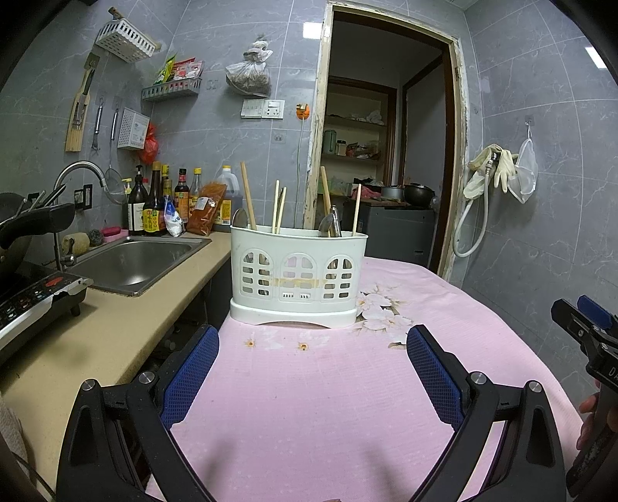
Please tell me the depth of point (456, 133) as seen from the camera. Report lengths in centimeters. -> 89.7 cm
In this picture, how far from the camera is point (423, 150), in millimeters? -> 1519 mm
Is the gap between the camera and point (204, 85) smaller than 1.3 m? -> Yes
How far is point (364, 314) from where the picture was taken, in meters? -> 0.364 m
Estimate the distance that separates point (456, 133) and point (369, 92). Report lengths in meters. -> 1.409 m
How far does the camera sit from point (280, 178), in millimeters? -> 893 mm
